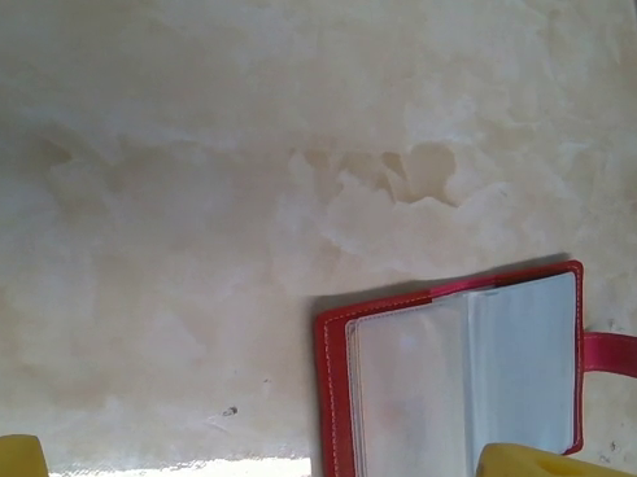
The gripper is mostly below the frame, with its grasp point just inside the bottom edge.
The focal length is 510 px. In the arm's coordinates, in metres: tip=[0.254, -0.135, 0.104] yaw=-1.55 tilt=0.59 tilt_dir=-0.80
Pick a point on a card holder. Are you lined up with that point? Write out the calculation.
Card holder: pixel (435, 375)
Going straight down, the gripper lands at: (144, 362)
Gap right in the image: about 0.123 m
Gap up in the image: about -0.015 m
Image right, in the arm's axes = (cos(yaw), sin(yaw)) = (cos(-1.55), sin(-1.55)) = (0.021, -1.000)
Image up, in the arm's axes = (-sin(yaw), cos(yaw)) = (1.000, 0.021)
Move = gap right * image right + gap up * image up = 0.123 * (0.021, -1.000) + (-0.015) * (1.000, 0.021) = (-0.012, -0.123) m
New position = tip + move = (0.254, -0.135) + (-0.012, -0.123) = (0.242, -0.258) m
Length of the move = sqrt((-0.012)^2 + (-0.123)^2) = 0.124 m
Lined up (within 0.02 m)? 0.124 >= 0.02, so no
